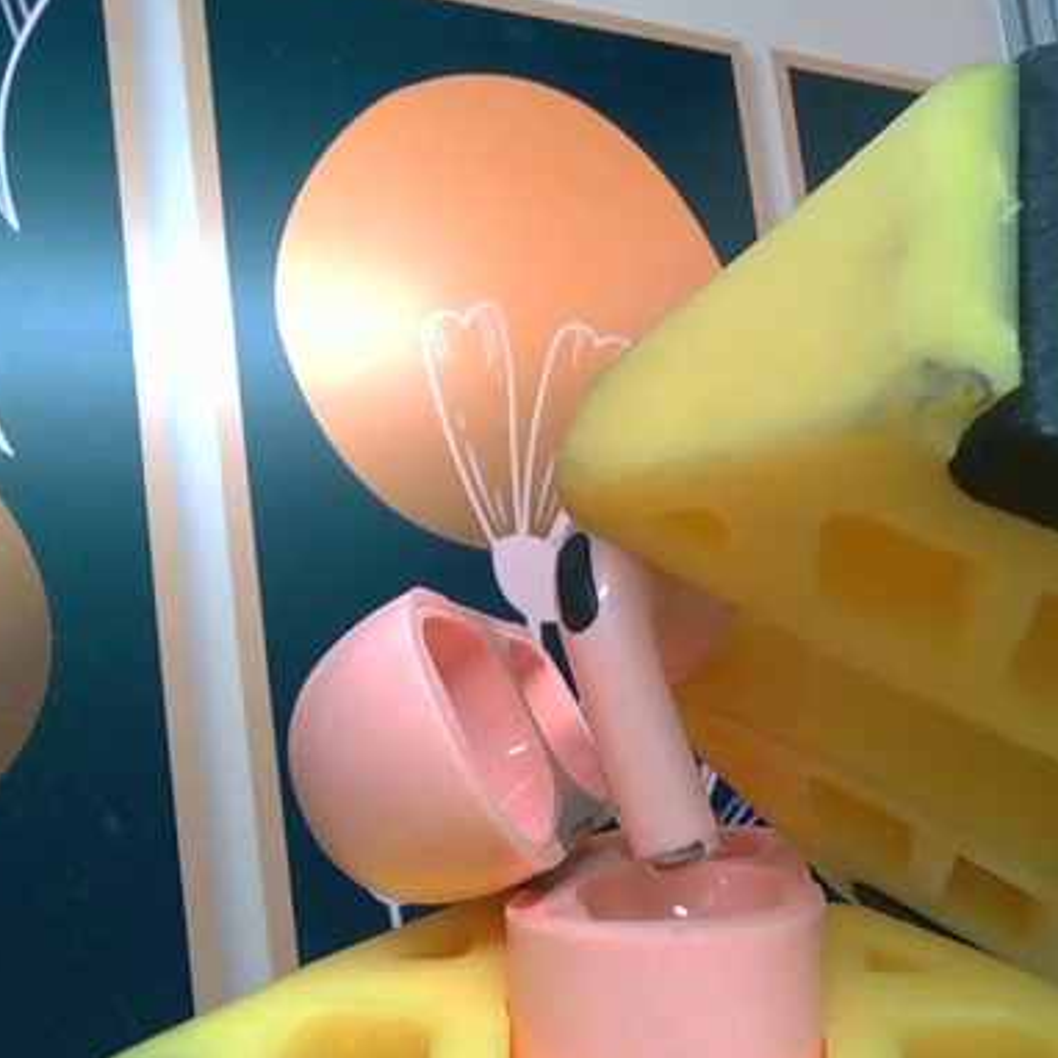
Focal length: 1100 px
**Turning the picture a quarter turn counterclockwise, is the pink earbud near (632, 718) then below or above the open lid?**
above

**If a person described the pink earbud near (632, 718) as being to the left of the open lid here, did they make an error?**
yes

